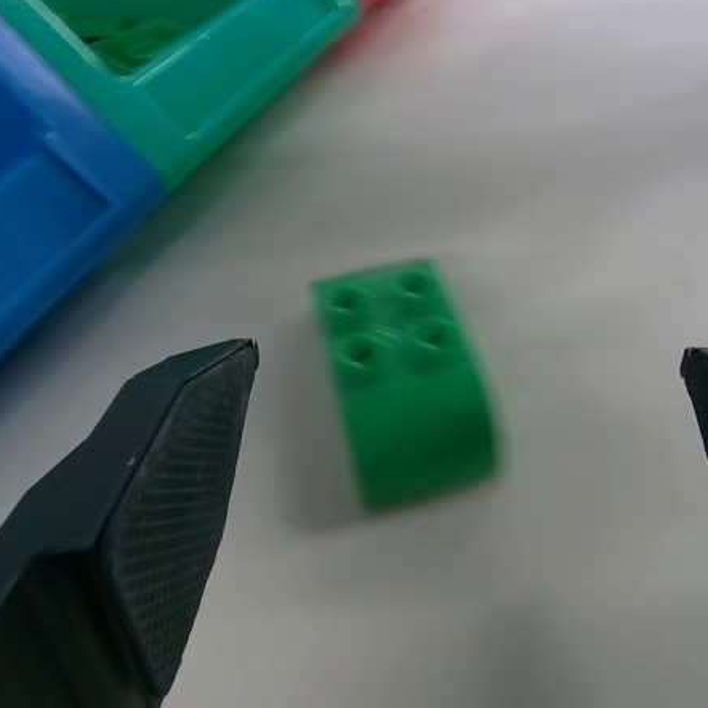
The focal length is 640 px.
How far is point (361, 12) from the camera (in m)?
0.237
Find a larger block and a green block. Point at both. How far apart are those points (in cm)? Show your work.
Larger block: at (116, 34), depth ≈ 24.9 cm
Green block: at (412, 388), depth ≈ 13.2 cm
Gap in the image plane ≈ 17.7 cm
Depth gap = 24.9 − 13.2 = 11.7 cm
Straight-line distance = √(gap in the image plane² + depth gap²) = √(17.7² + 11.7²) = 21.2 cm
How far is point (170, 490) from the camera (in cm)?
6.8
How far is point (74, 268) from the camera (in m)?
0.153
